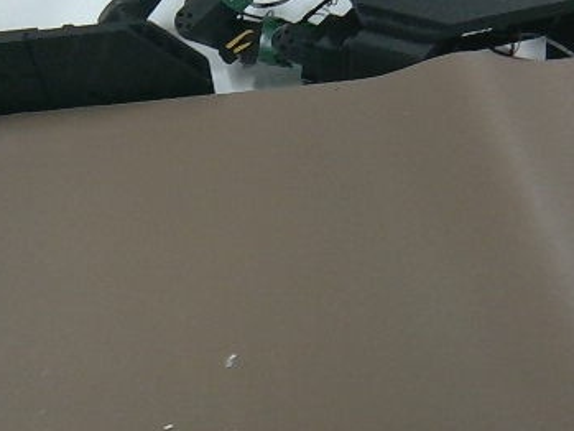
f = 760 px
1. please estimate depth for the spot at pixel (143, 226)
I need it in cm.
Roughly 40.8 centimetres.
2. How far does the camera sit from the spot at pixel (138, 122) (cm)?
Close to 47.0 centimetres.
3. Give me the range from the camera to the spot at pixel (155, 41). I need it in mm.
Somewhere near 472 millimetres.
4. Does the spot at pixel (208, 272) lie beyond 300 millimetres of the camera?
Yes
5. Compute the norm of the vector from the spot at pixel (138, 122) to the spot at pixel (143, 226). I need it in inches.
Approximately 3.5 inches.
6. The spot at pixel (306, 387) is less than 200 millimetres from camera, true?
No
